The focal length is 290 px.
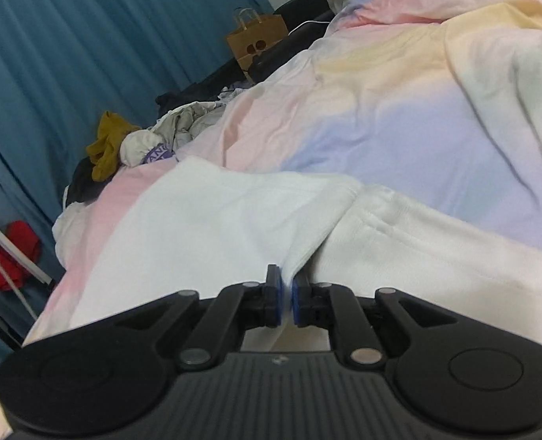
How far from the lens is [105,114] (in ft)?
3.598

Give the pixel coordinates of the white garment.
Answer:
(237, 218)

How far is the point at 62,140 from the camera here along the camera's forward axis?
3.796 ft

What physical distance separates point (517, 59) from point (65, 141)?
161.0 cm

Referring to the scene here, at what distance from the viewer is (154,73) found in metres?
1.347

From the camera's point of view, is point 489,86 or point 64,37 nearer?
point 489,86

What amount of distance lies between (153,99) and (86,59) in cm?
45.2

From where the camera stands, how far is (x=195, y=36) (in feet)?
4.594

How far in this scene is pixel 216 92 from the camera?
143.1 centimetres

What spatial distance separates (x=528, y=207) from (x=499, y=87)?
117 millimetres

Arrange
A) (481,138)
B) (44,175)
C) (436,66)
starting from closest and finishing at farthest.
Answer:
(481,138) < (436,66) < (44,175)

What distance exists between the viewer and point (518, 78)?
0.528 feet

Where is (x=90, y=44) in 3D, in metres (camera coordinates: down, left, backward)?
(-0.889, 0.947, -1.120)

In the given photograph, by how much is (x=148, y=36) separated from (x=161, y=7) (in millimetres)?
208

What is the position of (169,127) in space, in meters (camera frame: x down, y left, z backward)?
(-0.317, 0.355, -0.956)

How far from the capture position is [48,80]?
1043mm

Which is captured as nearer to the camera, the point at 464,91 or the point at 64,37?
the point at 464,91

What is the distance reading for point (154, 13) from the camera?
4.071ft
